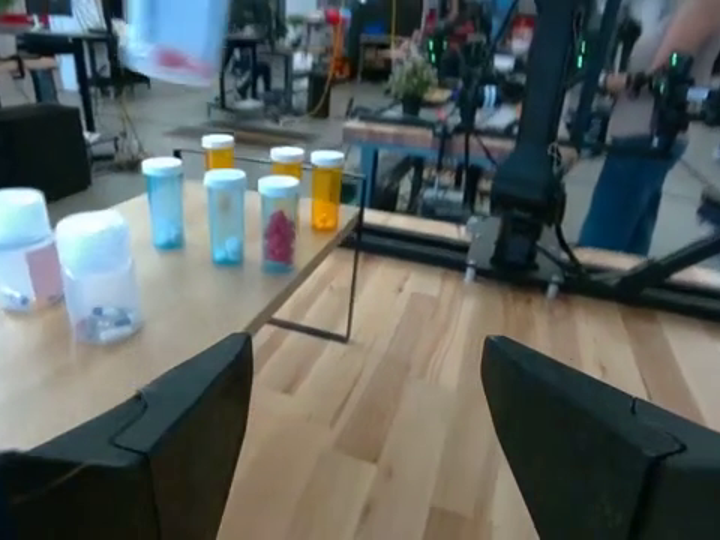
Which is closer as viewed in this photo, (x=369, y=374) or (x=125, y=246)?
(x=125, y=246)

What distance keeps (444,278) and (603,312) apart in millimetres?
201

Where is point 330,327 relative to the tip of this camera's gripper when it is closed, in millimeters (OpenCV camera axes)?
(-37, 44, 430)

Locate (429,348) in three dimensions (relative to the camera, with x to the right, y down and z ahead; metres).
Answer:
(0.073, 0.084, 0.521)

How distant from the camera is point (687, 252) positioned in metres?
0.606

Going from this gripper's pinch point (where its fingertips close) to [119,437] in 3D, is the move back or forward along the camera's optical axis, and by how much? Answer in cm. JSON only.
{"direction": "back", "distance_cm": 5.1}

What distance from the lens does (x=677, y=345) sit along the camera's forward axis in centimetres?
56.9

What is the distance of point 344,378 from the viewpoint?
0.461 m

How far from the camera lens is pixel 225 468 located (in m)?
0.085

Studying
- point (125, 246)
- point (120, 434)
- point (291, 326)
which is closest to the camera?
point (120, 434)

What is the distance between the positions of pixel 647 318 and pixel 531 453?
627 millimetres

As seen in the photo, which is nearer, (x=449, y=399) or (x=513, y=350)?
(x=513, y=350)

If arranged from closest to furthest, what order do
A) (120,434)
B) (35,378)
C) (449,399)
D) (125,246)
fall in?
1. (120,434)
2. (35,378)
3. (125,246)
4. (449,399)

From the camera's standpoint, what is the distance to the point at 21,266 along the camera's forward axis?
24.1cm

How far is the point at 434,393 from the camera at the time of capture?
45.5cm

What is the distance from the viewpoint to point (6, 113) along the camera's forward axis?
109.03 inches

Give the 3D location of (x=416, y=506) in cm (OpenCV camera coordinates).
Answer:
(3.9, 16.7, 34.3)

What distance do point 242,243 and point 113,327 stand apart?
4.45 inches

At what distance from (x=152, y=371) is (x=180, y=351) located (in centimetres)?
1.9

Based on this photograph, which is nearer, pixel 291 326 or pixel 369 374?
pixel 369 374

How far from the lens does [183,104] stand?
17.978 feet

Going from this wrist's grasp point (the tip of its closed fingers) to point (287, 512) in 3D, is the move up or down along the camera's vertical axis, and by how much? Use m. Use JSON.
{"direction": "down", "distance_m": 0.146}

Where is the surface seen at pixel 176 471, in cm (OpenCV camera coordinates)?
(-2.4, 2.7, 6.3)

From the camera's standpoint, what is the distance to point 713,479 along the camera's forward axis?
2.14 inches

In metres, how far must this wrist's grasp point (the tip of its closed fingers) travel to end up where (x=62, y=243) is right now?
0.195

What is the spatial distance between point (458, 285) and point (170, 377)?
1.979 feet

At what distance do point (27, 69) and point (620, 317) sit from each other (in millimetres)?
3969
